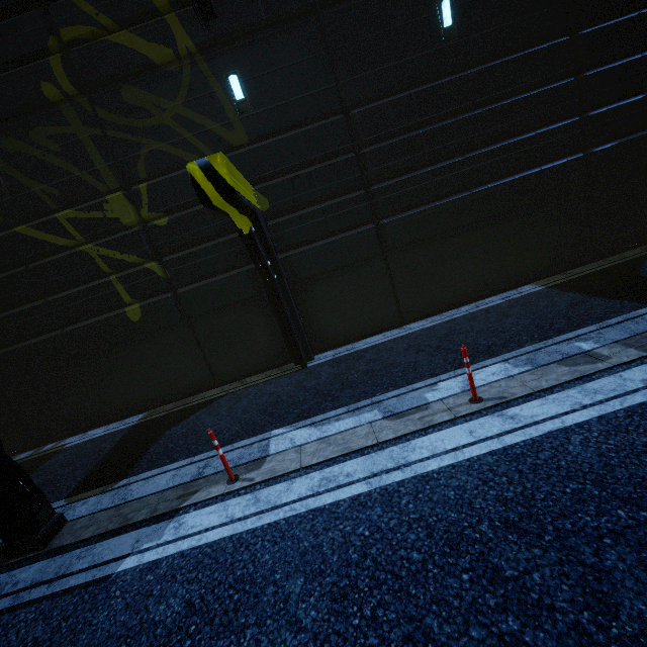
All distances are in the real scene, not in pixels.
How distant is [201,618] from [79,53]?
36.8 feet

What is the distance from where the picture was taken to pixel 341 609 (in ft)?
9.66

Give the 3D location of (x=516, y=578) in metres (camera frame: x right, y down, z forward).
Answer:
(1.63, 2.16, 2.73)

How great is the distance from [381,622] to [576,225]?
11.0 metres

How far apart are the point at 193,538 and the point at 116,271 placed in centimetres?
750

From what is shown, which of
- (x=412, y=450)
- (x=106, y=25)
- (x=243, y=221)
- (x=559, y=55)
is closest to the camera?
(x=412, y=450)

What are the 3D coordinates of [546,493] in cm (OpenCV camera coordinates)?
(231, 176, 335)

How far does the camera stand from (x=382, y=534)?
3512mm

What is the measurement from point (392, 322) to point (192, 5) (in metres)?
8.88

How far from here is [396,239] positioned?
902cm

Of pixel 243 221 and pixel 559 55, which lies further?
pixel 559 55

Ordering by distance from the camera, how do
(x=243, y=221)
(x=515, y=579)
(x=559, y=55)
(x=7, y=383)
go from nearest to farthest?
1. (x=515, y=579)
2. (x=243, y=221)
3. (x=559, y=55)
4. (x=7, y=383)

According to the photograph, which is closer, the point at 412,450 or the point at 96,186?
the point at 412,450

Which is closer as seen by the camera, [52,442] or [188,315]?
[188,315]

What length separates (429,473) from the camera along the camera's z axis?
4094mm

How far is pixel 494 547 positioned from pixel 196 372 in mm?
8721

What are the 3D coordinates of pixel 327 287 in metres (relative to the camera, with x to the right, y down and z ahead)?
(0.10, -1.05, 9.44)

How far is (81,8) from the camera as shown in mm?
7398

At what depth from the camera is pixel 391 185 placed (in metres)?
8.68

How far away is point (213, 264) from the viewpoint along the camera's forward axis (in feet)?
29.2

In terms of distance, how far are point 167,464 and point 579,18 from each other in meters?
14.4

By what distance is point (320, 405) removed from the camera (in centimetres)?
667

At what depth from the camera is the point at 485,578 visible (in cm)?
280
